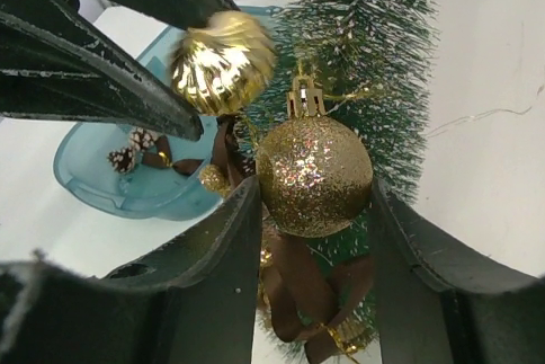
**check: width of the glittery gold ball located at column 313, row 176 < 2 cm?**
No.

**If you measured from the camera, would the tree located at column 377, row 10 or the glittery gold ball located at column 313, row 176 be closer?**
The glittery gold ball.

